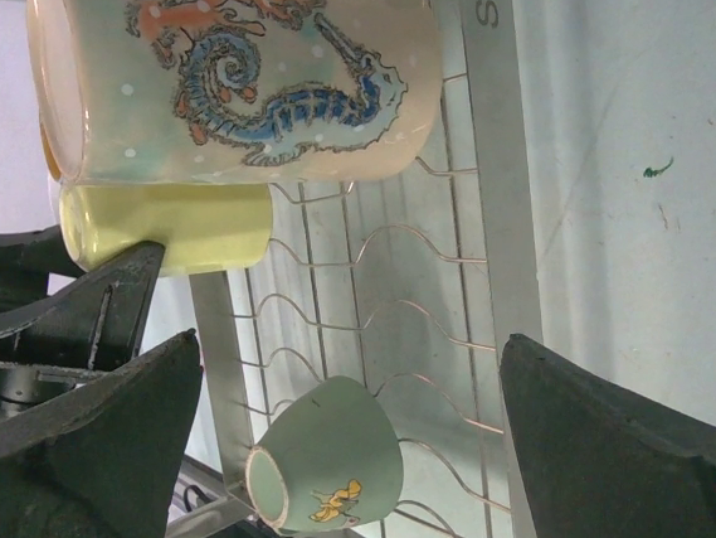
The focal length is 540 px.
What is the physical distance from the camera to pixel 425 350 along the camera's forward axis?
0.273 meters

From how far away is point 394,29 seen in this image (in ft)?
0.705

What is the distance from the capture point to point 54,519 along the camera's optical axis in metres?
0.075

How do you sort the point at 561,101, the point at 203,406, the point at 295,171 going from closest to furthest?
1. the point at 295,171
2. the point at 561,101
3. the point at 203,406

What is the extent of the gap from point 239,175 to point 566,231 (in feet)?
0.486

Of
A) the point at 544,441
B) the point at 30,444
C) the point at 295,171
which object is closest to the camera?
the point at 30,444

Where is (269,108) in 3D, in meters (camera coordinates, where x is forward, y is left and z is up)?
(0.192, 0.031, 0.056)

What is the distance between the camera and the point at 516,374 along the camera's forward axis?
0.444ft

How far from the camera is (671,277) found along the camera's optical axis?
0.715 feet

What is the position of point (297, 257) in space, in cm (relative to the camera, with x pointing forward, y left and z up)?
(34.6, 3.8, 0.7)

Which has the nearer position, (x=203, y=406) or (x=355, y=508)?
(x=355, y=508)

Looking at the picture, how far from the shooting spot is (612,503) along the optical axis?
0.085 m

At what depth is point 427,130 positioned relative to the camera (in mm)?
238

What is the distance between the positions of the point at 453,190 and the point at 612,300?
0.278 feet

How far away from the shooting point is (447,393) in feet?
0.877

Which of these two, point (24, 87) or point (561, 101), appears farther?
point (24, 87)

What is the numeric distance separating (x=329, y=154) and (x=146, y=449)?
14.2cm

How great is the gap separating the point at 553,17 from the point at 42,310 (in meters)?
0.285

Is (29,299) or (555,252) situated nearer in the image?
(555,252)

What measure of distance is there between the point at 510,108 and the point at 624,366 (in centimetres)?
12.5

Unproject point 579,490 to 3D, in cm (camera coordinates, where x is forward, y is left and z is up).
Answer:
(9.7, -4.0, -4.0)

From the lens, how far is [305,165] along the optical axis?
0.720 feet

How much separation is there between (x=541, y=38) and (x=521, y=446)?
0.623ft
